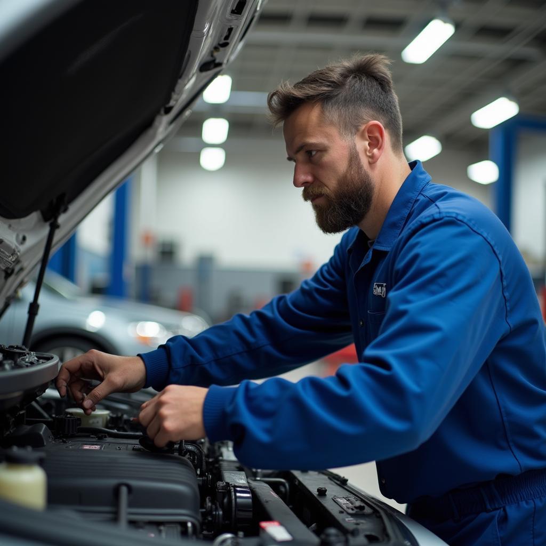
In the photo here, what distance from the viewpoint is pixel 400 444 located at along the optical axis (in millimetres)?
881

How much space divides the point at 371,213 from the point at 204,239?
42.4 ft

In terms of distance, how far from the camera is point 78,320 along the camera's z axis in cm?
436

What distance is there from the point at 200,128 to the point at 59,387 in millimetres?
12651

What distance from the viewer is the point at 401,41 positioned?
7.87m

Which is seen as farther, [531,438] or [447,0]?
[447,0]

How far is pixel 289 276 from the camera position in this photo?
12805 mm

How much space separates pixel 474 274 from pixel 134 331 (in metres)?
3.75

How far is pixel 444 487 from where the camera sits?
114 cm

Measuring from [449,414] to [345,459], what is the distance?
0.36m

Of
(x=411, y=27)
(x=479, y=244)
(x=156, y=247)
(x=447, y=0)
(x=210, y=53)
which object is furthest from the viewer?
(x=156, y=247)

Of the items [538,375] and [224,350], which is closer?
[538,375]

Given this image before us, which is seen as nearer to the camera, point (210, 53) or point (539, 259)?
point (210, 53)

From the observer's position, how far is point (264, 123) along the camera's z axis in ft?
44.1

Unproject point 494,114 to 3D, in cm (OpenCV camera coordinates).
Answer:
(330, -236, 899)

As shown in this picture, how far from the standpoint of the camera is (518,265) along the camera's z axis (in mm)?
1149

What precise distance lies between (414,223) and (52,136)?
0.80 metres

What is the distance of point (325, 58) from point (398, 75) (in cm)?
133

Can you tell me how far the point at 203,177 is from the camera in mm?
14234

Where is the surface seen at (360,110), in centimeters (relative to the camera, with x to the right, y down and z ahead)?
(19, -36, 133)

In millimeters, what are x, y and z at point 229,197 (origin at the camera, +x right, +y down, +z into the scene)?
(-1025, -1779, 14219)

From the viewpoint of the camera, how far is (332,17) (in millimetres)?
7898

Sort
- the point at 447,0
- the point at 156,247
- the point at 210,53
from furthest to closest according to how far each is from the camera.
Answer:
the point at 156,247 → the point at 447,0 → the point at 210,53
